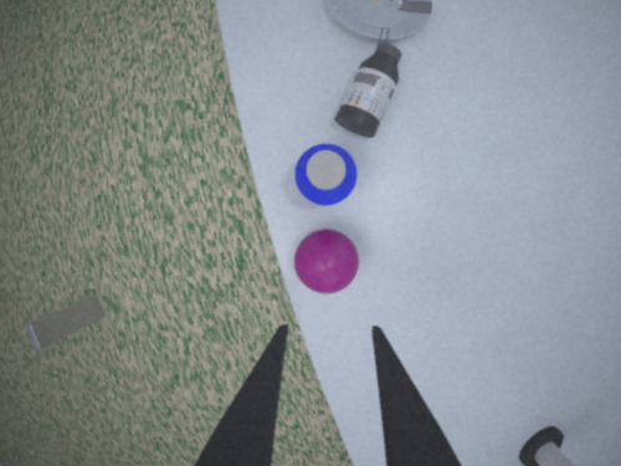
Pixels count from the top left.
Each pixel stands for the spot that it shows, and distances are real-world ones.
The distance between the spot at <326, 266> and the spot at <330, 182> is 8.6 cm.
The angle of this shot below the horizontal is 84 deg.
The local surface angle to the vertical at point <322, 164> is 90 deg.
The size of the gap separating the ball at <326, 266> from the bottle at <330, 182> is 2.4 cm.
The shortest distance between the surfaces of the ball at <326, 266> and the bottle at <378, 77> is 10.7 cm.
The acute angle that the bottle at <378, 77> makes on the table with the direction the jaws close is 67 deg.
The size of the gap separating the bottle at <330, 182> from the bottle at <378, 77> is 3.6 cm.
